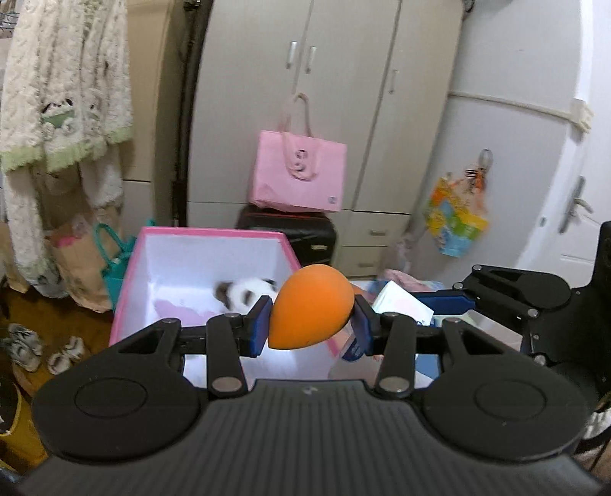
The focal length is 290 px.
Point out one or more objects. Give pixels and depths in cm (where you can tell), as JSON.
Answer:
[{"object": "orange egg-shaped sponge", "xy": [311, 307], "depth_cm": 12.9}, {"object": "grey wardrobe", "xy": [343, 95], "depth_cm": 96.5}, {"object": "lilac soft toy", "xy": [183, 308], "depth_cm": 36.9}, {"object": "pink box", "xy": [130, 274], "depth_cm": 26.5}, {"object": "panda plush", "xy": [248, 292], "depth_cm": 34.0}, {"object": "black suitcase", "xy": [290, 232]}]

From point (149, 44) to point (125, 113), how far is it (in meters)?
0.290

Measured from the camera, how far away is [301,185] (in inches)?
37.70

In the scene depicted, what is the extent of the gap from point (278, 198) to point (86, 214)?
74.1 cm

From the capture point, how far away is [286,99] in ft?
3.012

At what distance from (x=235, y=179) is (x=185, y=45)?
65.2cm

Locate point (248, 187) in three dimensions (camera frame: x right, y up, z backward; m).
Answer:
(-0.226, 0.182, -1.046)

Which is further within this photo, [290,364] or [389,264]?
[389,264]

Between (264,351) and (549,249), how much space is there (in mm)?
996

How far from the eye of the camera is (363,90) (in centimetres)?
97.1

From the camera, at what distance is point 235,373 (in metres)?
0.066

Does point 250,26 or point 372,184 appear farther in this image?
point 372,184

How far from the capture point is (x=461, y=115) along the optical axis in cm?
103.1

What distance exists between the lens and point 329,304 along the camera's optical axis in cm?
13.0

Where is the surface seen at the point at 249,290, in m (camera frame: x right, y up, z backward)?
(-0.073, -0.068, -0.341)

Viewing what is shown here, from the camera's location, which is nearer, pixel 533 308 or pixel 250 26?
pixel 533 308

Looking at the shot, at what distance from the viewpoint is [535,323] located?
0.431ft

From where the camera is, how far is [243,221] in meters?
0.945
